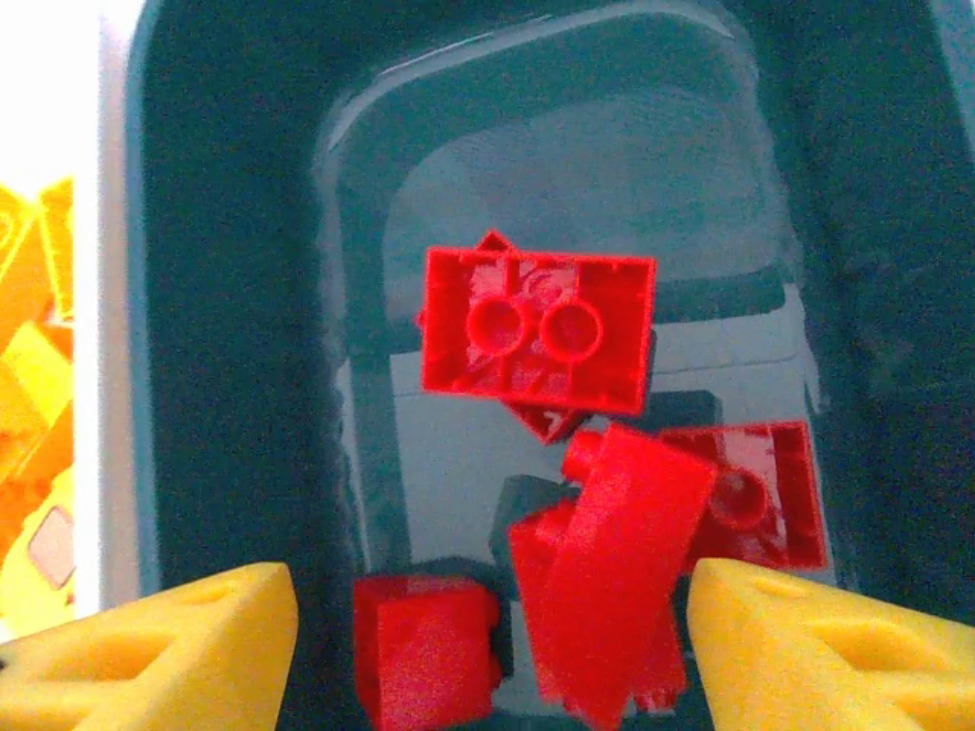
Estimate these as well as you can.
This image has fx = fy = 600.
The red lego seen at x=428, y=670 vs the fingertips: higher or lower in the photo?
Lower
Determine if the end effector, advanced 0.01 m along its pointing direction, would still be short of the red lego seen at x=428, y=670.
Yes
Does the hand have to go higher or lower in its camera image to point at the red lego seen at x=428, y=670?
Down
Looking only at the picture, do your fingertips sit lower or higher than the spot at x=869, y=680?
Higher
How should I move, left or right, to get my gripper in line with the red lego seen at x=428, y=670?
Left
